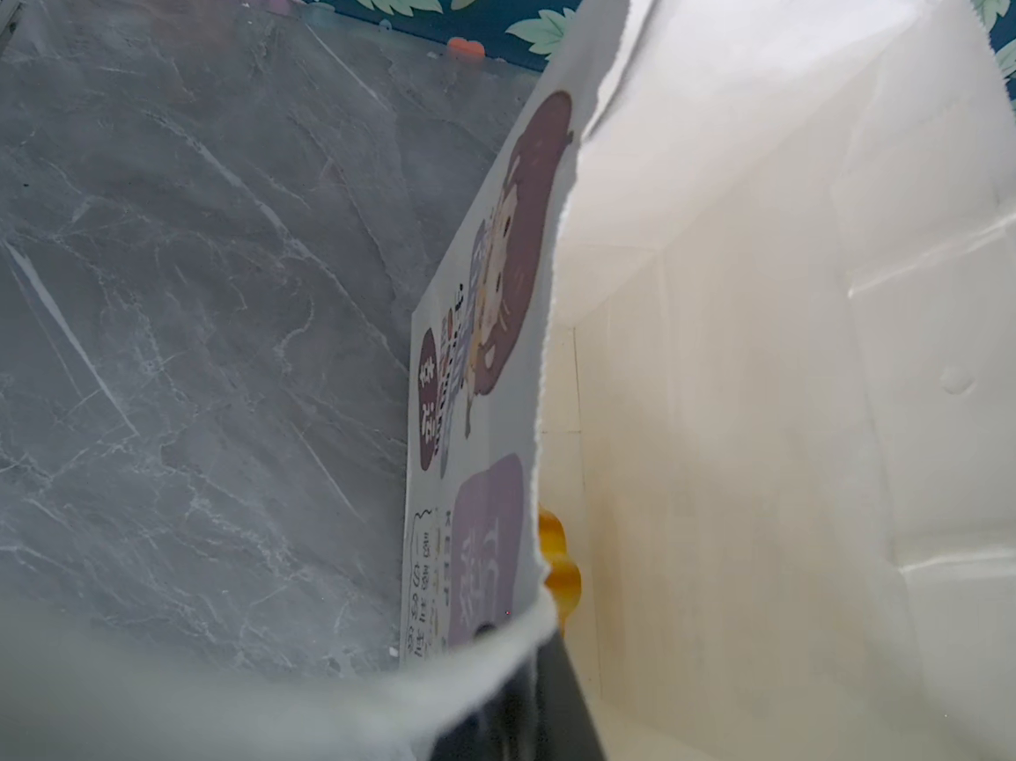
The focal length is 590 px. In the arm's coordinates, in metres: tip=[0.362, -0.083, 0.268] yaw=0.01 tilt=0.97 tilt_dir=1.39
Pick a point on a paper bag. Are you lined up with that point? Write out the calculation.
Paper bag: at (804, 80)
Where the gripper would land if lowered straight down: (386, 653)
Offset right in the picture ≈ 0.090 m
Offset up in the picture ≈ 0.143 m
Picture right, in the arm's axes = (cos(yaw), sin(yaw)) = (cos(0.01), sin(0.01)) = (1.000, 0.010)
Picture up, in the arm's axes = (-sin(yaw), cos(yaw)) = (-0.010, 1.000)
Move = offset right · picture right + offset up · picture up = 0.090 · (1.000, 0.010) + 0.143 · (-0.010, 1.000) = (0.089, 0.144) m
Goal = tip + move = (0.362, -0.083) + (0.089, 0.144) = (0.451, 0.061) m
Distance to move = √(0.089² + 0.144²) = 0.169 m
Lined up (within 0.02 m)? 0.169 ≥ 0.02, so no
